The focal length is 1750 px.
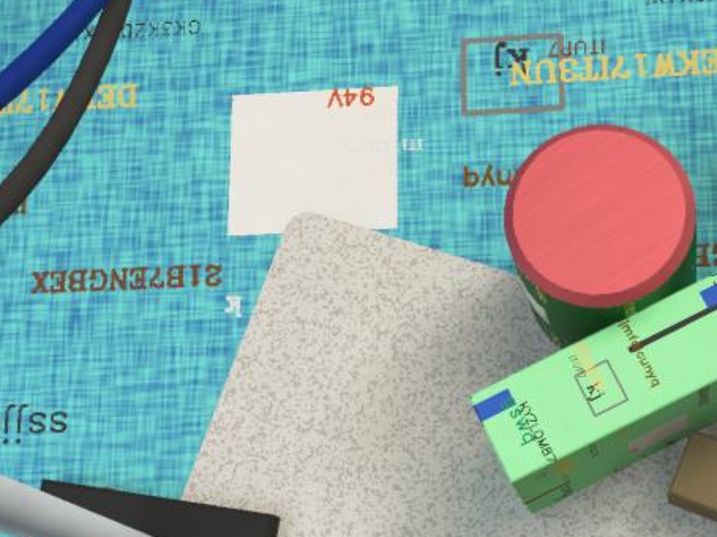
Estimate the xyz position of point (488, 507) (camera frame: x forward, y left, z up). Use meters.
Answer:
(0.756, -0.057, -0.104)

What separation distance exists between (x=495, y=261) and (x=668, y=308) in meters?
0.130

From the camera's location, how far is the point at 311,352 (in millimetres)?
790

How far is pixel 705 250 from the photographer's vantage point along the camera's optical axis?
0.771 m

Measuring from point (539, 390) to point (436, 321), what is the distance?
0.384 feet

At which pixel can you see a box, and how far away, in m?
[684, 362], 0.667 m

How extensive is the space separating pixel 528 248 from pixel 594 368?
2.09 inches

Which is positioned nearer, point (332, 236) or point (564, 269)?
point (564, 269)

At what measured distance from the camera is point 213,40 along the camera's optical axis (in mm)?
844

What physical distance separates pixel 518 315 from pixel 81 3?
25.6 cm

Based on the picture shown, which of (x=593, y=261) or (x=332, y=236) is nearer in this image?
(x=593, y=261)

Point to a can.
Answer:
(599, 228)

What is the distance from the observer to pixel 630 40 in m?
0.804

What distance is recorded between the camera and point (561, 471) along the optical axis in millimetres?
691

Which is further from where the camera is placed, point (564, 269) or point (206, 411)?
point (206, 411)

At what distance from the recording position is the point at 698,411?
0.705 m

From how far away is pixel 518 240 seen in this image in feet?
2.202

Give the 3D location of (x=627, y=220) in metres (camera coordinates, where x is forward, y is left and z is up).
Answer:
(0.665, -0.103, 0.018)

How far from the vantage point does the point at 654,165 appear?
669mm
